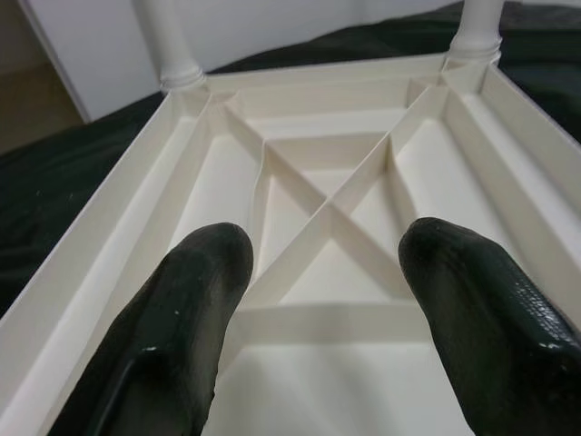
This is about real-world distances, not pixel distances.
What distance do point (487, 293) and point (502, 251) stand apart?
0.01 m

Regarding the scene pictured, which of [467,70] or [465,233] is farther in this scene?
[467,70]

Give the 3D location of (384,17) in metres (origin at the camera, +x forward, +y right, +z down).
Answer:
(0.533, 0.134, -0.292)

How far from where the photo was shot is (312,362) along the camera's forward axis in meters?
0.17

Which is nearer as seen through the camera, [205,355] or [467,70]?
[205,355]

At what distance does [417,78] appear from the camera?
0.32m

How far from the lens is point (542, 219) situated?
188 mm

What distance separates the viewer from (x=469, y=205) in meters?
0.23

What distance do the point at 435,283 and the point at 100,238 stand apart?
7.75 inches

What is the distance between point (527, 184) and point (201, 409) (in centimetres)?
21.6

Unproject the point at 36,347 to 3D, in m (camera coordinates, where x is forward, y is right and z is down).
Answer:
(0.162, -0.114, 0.058)

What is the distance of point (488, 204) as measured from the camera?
222mm

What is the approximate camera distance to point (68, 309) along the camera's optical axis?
181mm

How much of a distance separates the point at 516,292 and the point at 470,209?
0.18 meters

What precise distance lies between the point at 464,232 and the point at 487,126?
0.734ft

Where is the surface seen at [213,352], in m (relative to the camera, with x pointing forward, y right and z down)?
(0.073, -0.016, 0.027)

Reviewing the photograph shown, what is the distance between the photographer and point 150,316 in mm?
60

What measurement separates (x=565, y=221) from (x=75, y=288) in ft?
0.82

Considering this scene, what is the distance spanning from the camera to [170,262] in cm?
7.2

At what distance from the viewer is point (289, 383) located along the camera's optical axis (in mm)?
158

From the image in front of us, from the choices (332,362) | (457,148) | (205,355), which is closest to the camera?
(205,355)

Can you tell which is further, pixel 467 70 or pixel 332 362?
pixel 467 70

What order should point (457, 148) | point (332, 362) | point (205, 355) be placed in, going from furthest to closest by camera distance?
point (457, 148), point (332, 362), point (205, 355)
